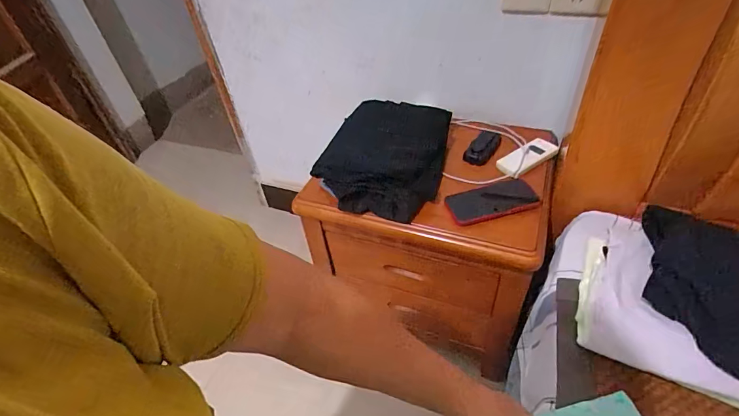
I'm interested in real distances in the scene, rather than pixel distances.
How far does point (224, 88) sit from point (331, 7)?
0.574 meters

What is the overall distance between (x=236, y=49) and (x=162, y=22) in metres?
0.226

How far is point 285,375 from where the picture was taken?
498 mm

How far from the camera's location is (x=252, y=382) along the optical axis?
0.493m

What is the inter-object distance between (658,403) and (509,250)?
27.0 centimetres

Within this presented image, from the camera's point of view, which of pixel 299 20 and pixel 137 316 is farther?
pixel 299 20

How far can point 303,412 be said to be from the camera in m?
0.495

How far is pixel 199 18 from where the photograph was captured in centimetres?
112.7

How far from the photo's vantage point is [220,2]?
1183 mm

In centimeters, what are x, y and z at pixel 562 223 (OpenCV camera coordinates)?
(36.7, 2.9, 73.4)

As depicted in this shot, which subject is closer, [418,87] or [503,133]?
[503,133]

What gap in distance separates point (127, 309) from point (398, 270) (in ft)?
2.224

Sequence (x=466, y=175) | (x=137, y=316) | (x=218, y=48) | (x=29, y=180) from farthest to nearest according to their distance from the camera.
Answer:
(x=218, y=48) > (x=466, y=175) > (x=137, y=316) > (x=29, y=180)

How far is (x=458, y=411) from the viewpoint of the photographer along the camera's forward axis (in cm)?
36.9

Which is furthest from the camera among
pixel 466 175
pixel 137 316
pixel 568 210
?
pixel 466 175

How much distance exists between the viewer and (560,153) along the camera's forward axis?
73.8 centimetres

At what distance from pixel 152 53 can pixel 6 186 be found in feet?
4.545

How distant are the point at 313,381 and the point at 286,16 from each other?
36.67 inches

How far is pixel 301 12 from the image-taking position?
978 millimetres

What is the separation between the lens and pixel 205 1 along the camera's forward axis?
121.0cm

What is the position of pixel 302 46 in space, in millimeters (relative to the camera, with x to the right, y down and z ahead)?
(-186, -449, 1068)

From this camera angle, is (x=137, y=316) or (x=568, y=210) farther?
(x=568, y=210)

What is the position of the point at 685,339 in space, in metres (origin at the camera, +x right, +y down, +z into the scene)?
(0.335, 0.139, 0.409)
